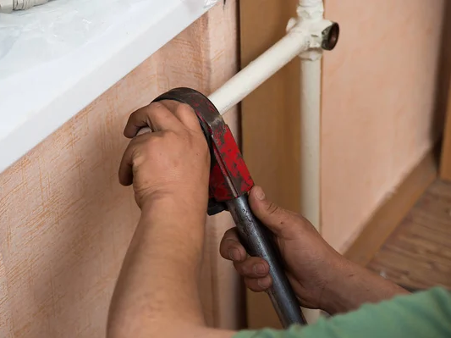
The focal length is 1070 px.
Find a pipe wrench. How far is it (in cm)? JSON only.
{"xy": [237, 198], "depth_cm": 128.8}
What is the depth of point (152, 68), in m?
1.46
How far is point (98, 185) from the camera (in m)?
1.42
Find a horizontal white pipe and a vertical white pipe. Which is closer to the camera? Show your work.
Horizontal white pipe: at (260, 70), depth ≈ 138.1 cm
Vertical white pipe: at (310, 137), depth ≈ 155.8 cm
Compare the depths: 138.1 < 155.8
Closer to the camera: horizontal white pipe
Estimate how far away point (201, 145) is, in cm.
121.9
